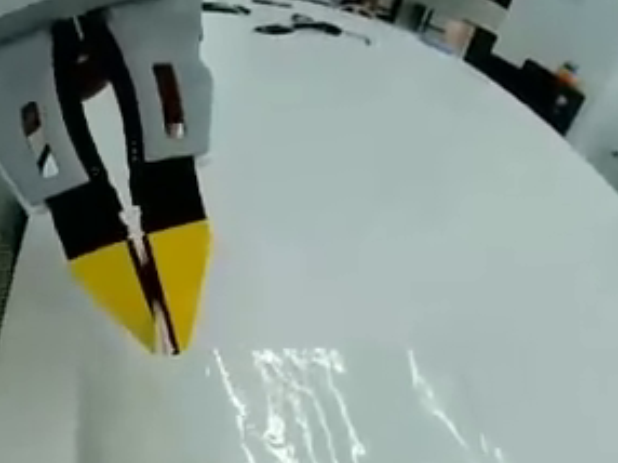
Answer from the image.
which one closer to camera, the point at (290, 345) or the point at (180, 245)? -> The point at (180, 245)
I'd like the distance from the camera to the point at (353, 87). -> 27.1 inches
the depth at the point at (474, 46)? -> 126.3 inches
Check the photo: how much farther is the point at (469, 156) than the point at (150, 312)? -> 18.2 inches
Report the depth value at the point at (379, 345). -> 10.5 inches
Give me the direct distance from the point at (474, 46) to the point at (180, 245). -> 144.5 inches
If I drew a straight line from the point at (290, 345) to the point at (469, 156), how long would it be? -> 18.9 inches
